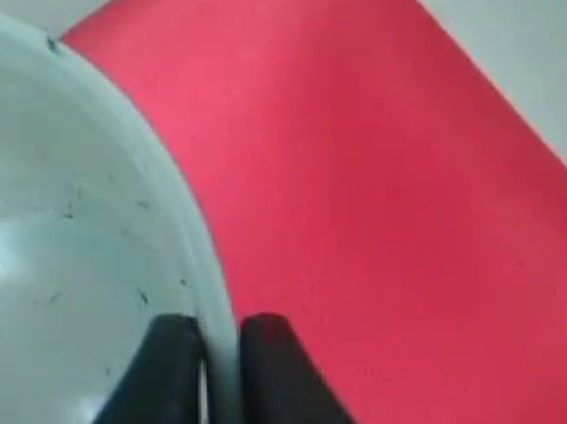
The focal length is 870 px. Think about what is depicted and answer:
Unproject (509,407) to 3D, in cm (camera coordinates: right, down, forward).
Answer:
(5.6, 4.8, 22.8)

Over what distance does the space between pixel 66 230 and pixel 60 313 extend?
0.015m

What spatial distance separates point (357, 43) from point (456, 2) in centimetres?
3.9

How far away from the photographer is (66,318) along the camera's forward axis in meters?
0.154

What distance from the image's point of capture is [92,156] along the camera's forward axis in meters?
0.150

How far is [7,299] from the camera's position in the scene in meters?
0.155

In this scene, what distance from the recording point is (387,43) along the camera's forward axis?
0.819 feet

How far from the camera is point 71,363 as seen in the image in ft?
0.504

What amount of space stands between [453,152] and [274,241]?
0.179ft

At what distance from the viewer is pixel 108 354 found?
0.502 ft

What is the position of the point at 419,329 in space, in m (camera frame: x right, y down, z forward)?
(0.035, 0.030, 0.232)

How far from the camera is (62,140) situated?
0.148m

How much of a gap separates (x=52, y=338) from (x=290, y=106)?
11.5 centimetres

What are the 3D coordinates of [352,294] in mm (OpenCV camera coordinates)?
(18, 21, 235)

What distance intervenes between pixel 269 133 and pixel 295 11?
38 millimetres

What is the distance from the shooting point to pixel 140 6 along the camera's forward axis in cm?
24.4

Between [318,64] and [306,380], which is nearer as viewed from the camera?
[306,380]

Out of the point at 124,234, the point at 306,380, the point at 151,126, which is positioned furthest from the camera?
the point at 151,126

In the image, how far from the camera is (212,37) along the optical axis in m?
0.247

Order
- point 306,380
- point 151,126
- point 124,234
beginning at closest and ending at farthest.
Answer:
point 306,380
point 124,234
point 151,126

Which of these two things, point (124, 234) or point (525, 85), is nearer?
point (124, 234)

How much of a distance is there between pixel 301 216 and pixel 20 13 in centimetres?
11.4
